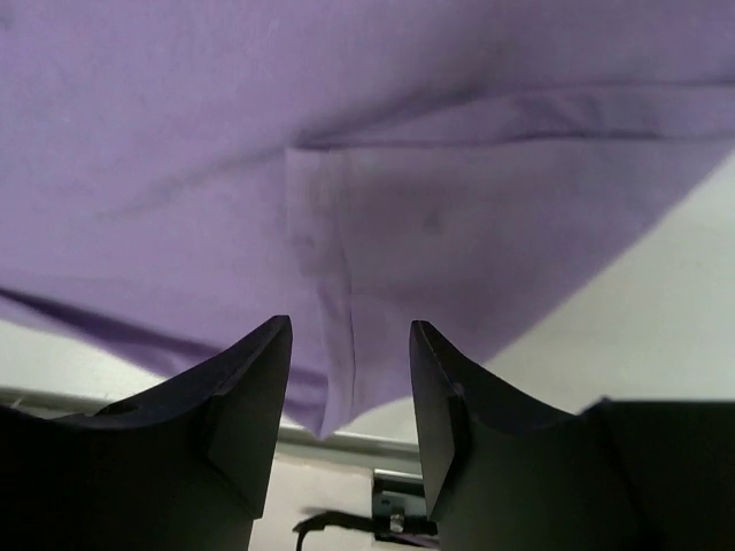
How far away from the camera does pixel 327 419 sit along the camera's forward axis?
262 millimetres

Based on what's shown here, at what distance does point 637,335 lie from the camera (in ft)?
0.61

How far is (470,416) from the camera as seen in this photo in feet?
0.24

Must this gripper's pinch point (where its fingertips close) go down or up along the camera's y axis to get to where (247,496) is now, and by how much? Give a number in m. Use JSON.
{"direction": "down", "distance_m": 0.032}

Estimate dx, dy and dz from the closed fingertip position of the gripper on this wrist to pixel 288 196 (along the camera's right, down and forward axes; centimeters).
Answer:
(-2.4, -4.9, 2.1)

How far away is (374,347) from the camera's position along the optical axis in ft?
0.72

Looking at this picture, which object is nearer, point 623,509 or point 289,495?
point 623,509

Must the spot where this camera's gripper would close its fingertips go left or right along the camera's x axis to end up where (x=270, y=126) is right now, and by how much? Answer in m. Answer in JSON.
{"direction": "left", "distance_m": 0.027}

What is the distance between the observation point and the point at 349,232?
0.578ft

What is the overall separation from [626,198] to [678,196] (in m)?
0.01

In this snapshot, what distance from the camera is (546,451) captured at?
46mm

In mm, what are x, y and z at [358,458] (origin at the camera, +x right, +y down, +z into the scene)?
(-6, 114, 290)

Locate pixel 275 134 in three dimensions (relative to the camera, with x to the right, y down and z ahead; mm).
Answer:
(-32, -51, 156)

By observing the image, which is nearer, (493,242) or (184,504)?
(184,504)

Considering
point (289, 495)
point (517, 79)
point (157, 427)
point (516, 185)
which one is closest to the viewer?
point (157, 427)

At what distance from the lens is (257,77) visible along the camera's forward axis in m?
0.14

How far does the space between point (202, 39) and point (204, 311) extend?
0.415 ft

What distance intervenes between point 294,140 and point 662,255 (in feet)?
0.45

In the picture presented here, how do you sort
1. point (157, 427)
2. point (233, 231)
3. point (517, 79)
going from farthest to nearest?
point (233, 231), point (517, 79), point (157, 427)

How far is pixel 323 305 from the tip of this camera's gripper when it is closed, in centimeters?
5.8

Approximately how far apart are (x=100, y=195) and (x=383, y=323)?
13.2cm

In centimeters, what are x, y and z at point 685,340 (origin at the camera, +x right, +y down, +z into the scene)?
(13.0, 2.4, 18.3)

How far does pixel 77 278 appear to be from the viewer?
0.727ft

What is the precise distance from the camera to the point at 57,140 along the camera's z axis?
0.17 metres

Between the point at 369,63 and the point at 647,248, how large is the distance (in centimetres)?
11.5

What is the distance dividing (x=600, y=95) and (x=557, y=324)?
94 millimetres

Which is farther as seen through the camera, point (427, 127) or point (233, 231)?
point (233, 231)
